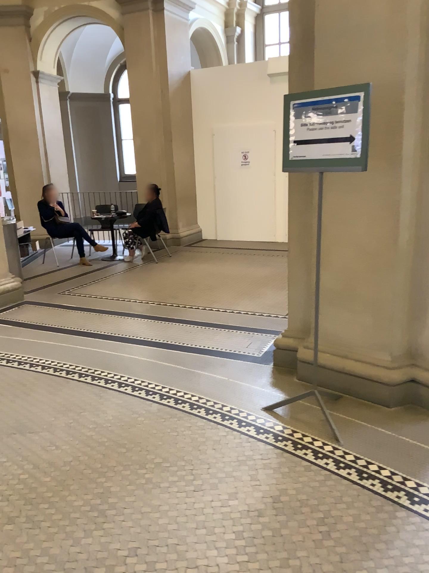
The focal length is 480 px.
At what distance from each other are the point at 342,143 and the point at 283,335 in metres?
1.62

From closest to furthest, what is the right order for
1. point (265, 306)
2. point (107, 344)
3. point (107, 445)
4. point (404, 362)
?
point (107, 445)
point (404, 362)
point (107, 344)
point (265, 306)

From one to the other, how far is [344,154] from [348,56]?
0.71m

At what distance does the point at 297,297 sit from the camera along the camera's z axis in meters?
3.40

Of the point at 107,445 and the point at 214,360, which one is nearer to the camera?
the point at 107,445

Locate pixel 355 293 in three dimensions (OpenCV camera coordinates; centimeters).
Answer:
(88, 5, 299)

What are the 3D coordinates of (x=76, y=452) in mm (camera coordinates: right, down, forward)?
(-751, 900, 2566)

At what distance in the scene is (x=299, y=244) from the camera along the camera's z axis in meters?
3.24

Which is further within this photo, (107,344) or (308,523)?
(107,344)

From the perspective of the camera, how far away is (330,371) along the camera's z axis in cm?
313

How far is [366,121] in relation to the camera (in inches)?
90.2

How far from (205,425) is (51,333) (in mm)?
2286

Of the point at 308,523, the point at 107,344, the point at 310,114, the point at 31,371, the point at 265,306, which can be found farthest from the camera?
the point at 265,306

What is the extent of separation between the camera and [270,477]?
2303 millimetres

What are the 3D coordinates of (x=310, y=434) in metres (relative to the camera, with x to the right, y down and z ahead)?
(0.53, 0.83, 2.64)

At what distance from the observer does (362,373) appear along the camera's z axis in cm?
300

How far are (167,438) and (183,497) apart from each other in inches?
19.5

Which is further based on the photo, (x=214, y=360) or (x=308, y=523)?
(x=214, y=360)

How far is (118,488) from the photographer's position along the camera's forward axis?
2268 mm

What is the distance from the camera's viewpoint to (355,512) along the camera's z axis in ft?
6.76

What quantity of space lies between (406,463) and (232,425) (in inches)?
37.0

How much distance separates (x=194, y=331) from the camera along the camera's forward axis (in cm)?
436

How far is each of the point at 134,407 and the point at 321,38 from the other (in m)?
2.51
